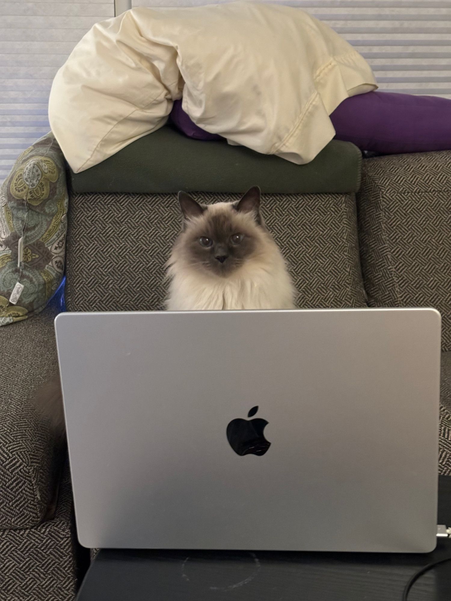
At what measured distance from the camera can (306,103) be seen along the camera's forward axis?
1736mm

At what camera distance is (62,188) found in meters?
1.82

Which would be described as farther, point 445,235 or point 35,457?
point 445,235

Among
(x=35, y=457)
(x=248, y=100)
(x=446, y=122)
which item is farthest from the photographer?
(x=446, y=122)

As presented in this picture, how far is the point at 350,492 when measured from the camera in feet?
2.39

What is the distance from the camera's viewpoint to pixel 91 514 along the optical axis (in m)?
0.76

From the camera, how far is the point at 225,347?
0.71 m

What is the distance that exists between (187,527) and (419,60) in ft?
7.67

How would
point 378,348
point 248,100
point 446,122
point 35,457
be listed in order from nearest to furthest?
1. point 378,348
2. point 35,457
3. point 248,100
4. point 446,122

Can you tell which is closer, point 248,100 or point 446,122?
point 248,100

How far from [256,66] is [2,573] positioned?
59.2 inches

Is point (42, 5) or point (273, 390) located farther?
point (42, 5)

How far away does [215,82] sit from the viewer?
1.65 meters

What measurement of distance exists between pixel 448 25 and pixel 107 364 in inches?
93.9

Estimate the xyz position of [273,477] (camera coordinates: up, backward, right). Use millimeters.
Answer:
(-235, -730, 64)

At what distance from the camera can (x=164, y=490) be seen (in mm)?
742

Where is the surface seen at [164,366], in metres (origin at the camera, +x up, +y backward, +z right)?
(-0.09, -0.72, -0.08)

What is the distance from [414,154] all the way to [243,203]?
892 mm

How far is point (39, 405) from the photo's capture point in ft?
4.13

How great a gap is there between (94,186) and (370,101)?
3.31 ft

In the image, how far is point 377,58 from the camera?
94.0 inches

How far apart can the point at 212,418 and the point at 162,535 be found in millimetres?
188

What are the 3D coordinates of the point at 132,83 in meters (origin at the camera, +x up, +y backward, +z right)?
(0.67, -1.71, -0.29)
